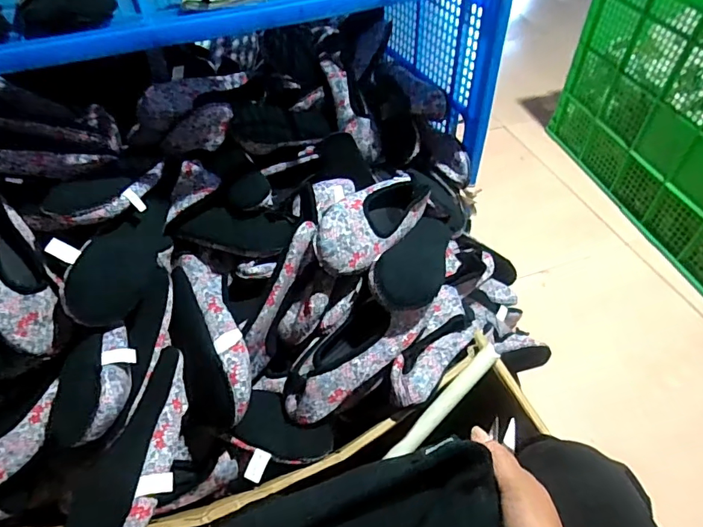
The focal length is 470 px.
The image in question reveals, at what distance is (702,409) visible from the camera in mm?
1009

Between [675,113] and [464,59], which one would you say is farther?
[675,113]

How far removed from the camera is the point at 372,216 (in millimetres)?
701

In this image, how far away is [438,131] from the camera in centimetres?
97.3

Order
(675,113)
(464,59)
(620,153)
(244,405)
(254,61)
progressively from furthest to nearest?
1. (620,153)
2. (675,113)
3. (254,61)
4. (464,59)
5. (244,405)

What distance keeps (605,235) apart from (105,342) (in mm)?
1272

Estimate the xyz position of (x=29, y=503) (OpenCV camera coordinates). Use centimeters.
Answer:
(-42.2, 31.6, 62.3)

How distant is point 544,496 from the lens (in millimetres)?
350

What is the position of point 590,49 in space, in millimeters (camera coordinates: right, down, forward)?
(762, -683, 1509)

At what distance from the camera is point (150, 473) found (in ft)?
1.77

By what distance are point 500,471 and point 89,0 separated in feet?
2.39

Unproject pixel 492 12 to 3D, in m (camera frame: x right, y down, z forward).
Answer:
(0.226, -0.401, 0.757)

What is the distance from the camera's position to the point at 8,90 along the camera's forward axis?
2.716 feet

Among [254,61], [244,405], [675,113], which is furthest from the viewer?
[675,113]

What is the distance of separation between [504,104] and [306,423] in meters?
1.63

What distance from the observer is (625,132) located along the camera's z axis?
1394mm

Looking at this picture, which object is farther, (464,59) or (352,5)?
(464,59)

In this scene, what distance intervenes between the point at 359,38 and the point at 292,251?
59.6 cm

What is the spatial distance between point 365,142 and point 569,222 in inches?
31.65

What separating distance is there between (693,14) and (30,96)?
58.23 inches

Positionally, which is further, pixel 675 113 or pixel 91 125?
pixel 675 113

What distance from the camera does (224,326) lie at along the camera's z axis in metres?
0.62

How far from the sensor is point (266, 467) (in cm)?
58.8
